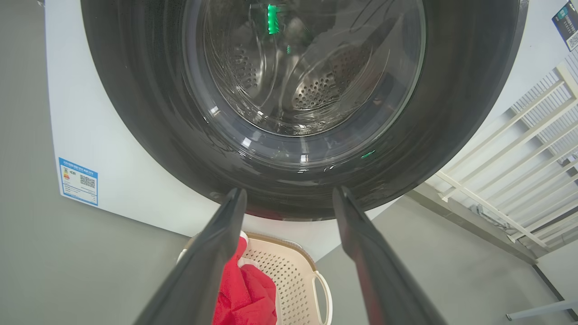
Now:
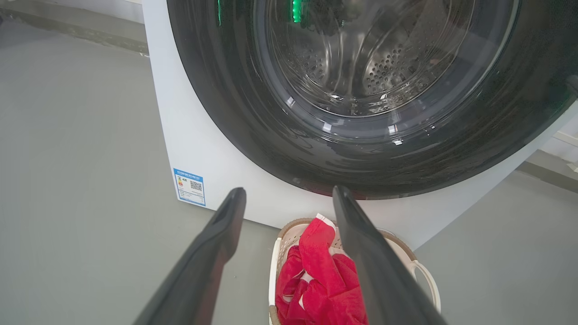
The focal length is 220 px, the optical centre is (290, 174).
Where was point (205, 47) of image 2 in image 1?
[121, 28]
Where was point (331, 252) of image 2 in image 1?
[241, 263]
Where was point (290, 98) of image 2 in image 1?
[213, 106]
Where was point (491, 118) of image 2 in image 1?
[384, 157]
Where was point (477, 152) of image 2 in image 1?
[371, 183]
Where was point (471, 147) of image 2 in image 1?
[367, 178]
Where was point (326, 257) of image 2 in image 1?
[234, 269]
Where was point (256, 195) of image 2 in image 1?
[164, 203]
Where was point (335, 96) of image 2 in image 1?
[261, 112]
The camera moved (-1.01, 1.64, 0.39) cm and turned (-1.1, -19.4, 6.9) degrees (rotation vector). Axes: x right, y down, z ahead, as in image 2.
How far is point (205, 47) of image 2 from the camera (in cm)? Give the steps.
Same point in image 1: (121, 28)
Lens distortion: too large to triangulate
Depth by eye: about 29.0 cm
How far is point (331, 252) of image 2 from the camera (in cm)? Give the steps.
Same point in image 1: (241, 263)
Lens distortion: small
Corrected for the turn = (241, 263) rotated by (1.1, 19.4, -6.9) degrees = (327, 258)
Parallax in y = 258 - 252 = 6 px, too small to triangulate
Depth by eye: about 51.6 cm
